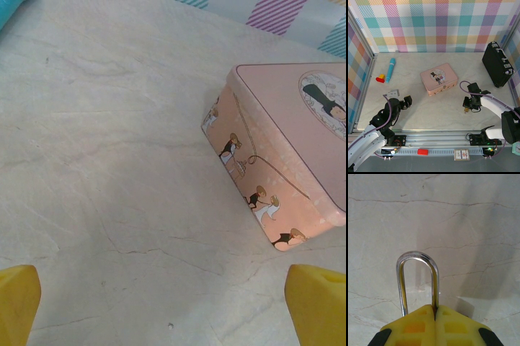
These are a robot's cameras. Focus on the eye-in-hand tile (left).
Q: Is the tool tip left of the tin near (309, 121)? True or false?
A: True
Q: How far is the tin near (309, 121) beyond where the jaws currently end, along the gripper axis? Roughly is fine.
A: Approximately 193 millimetres
